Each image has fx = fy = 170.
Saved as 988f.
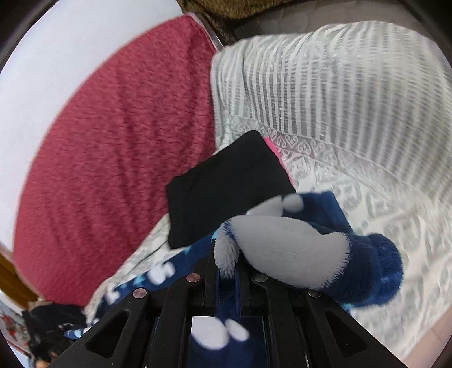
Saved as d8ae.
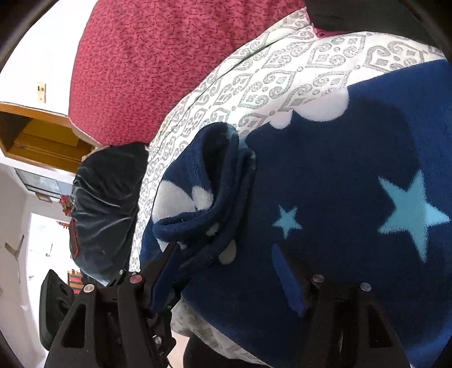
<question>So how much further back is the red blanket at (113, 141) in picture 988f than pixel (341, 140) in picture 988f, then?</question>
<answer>approximately 12.9 cm</answer>
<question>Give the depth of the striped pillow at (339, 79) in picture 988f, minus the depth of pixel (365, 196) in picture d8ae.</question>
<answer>8.3 cm</answer>
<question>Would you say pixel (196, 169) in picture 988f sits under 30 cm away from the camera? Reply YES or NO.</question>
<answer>NO</answer>
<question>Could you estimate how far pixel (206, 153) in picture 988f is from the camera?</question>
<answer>approximately 48.1 cm</answer>
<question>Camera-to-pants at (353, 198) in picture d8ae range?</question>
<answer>approximately 9.6 cm</answer>
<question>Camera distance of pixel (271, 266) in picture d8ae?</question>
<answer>approximately 13.1 cm</answer>
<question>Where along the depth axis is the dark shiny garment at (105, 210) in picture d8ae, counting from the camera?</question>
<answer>approximately 53.8 cm</answer>
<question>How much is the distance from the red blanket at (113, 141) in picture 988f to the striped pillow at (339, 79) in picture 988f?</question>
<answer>approximately 50.1 cm</answer>
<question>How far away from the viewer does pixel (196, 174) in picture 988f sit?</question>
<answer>approximately 37.5 cm</answer>
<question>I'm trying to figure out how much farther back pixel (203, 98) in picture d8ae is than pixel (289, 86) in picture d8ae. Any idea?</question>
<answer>approximately 18.0 cm</answer>
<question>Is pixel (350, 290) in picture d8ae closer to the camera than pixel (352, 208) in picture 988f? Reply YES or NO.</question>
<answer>YES</answer>
